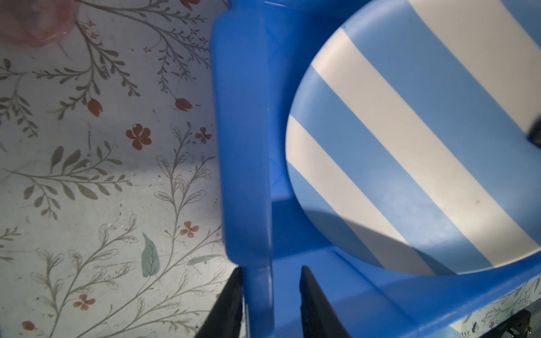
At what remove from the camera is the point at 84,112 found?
131 millimetres

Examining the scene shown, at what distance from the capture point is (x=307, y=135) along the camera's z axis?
0.147 meters

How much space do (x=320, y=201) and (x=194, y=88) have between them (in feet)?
0.439

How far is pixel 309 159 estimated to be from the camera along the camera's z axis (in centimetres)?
15.2

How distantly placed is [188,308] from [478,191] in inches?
9.66

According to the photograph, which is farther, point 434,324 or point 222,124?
point 434,324

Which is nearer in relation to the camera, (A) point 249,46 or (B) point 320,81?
(A) point 249,46

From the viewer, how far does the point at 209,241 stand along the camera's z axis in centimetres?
17.0

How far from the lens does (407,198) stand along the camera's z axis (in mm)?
145

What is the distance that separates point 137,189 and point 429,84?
217 millimetres

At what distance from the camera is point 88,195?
138 mm

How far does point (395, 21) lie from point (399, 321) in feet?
0.580

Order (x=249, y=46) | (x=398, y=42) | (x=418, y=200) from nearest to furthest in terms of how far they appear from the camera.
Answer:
1. (x=249, y=46)
2. (x=398, y=42)
3. (x=418, y=200)

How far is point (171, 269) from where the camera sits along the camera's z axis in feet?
0.532

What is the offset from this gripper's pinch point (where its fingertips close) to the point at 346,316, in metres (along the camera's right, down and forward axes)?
(0.052, 0.042, 0.034)

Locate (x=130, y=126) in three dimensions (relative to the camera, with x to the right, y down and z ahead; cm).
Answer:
(-10.4, -3.0, 14.1)

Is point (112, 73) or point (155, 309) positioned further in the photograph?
point (155, 309)

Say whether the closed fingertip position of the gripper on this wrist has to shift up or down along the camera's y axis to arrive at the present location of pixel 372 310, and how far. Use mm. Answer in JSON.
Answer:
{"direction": "down", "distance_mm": 41}

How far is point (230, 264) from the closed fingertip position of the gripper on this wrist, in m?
0.098

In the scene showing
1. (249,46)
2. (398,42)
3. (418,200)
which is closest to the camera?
(249,46)

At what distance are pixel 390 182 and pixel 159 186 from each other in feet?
0.591

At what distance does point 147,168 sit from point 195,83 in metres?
0.073

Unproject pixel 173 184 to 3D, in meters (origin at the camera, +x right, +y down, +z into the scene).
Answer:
(-0.080, 0.011, 0.155)

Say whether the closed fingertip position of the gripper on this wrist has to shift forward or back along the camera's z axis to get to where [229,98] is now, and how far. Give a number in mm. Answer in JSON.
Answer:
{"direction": "back", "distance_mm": 25}

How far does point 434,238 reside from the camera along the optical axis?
0.147 meters

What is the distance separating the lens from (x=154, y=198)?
152 mm

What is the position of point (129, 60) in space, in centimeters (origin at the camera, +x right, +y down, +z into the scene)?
(-10.1, -7.3, 13.6)
